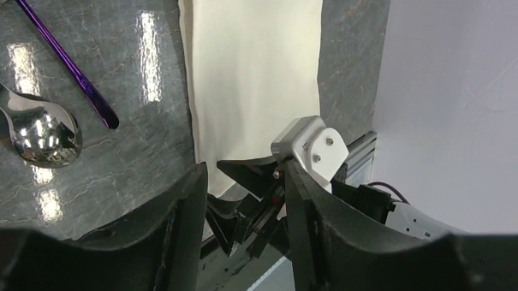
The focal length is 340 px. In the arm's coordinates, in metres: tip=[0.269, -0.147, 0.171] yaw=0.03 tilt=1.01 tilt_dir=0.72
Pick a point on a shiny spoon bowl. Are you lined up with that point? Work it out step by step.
Shiny spoon bowl: pixel (44, 132)
Where the gripper would land if lowered vertically: (74, 108)
Gap right in the image ~ -0.027 m
Gap up in the image ~ -0.008 m
Image right, in the arm's axes = (cos(yaw), sin(yaw)) = (cos(0.03), sin(0.03)) = (1.000, 0.030)
Image up, in the arm's axes = (-sin(yaw), cos(yaw)) = (-0.030, 1.000)
Move = gap right * image right + gap up * image up = -0.027 * (1.000, 0.030) + (-0.008) * (-0.030, 1.000) = (-0.027, -0.009) m
Target = tip + move = (0.269, -0.147) + (-0.027, -0.009) = (0.242, -0.156) m
Distance to move = sqrt((-0.027)**2 + (-0.009)**2) = 0.028 m
Lined up (within 0.02 m)? 0.028 >= 0.02, so no
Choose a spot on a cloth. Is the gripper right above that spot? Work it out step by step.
Cloth: pixel (250, 16)
Where the gripper would land if lowered vertically: (74, 108)
Gap right in the image ~ 0.200 m
Gap up in the image ~ 0.064 m
Image right, in the arm's axes = (cos(yaw), sin(yaw)) = (cos(0.03), sin(0.03)) = (1.000, 0.030)
Image up, in the arm's axes = (-sin(yaw), cos(yaw)) = (-0.030, 1.000)
Move = gap right * image right + gap up * image up = 0.200 * (1.000, 0.030) + 0.064 * (-0.030, 1.000) = (0.198, 0.070) m
Target = tip + move = (0.269, -0.147) + (0.198, 0.070) = (0.467, -0.077) m
Distance to move = sqrt(0.198**2 + 0.070**2) = 0.210 m
Lined up (within 0.02 m)? 0.210 >= 0.02, so no
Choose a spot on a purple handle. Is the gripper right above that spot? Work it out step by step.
Purple handle: pixel (110, 119)
Where the gripper would land if lowered vertically: (74, 108)
Gap right in the image ~ 0.026 m
Gap up in the image ~ -0.014 m
Image right, in the arm's axes = (cos(yaw), sin(yaw)) = (cos(0.03), sin(0.03)) = (1.000, 0.030)
Image up, in the arm's axes = (-sin(yaw), cos(yaw)) = (-0.030, 1.000)
Move = gap right * image right + gap up * image up = 0.026 * (1.000, 0.030) + (-0.014) * (-0.030, 1.000) = (0.026, -0.013) m
Target = tip + move = (0.269, -0.147) + (0.026, -0.013) = (0.295, -0.160) m
Distance to move = sqrt(0.026**2 + (-0.013)**2) = 0.029 m
Lined up (within 0.02 m)? 0.029 >= 0.02, so no
